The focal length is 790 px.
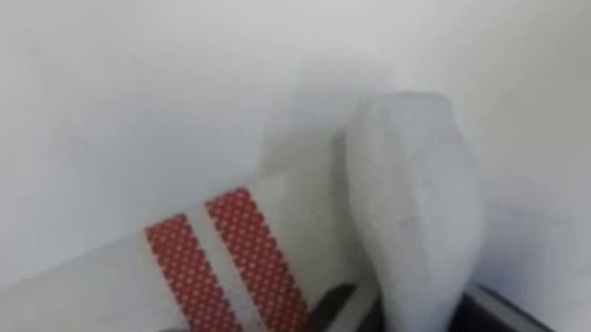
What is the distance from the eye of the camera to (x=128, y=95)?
17.4cm

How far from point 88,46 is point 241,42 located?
33 mm

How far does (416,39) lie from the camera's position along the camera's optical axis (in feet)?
0.562

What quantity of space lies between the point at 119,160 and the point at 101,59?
0.073 feet

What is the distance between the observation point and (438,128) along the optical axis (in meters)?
0.161

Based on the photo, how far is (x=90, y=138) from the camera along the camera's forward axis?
0.571 ft

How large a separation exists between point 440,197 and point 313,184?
29 mm

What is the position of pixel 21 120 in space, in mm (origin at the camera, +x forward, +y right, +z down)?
(174, -61, -10)

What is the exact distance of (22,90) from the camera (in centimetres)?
17.4

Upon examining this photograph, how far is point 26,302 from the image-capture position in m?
0.173

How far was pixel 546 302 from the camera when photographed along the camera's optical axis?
0.558ft

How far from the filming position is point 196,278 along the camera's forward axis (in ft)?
0.562

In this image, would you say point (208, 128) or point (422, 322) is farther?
point (208, 128)

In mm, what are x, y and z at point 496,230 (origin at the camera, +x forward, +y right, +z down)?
(170, 43, 14)

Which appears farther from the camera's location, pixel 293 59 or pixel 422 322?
pixel 293 59

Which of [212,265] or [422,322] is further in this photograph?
[212,265]

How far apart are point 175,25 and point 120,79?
0.055 ft

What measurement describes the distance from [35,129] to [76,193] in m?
0.017

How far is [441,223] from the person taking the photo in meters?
0.153

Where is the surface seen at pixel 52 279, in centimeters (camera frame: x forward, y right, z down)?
(17.2, -5.4, 2.5)

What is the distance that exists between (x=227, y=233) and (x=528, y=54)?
2.92 inches
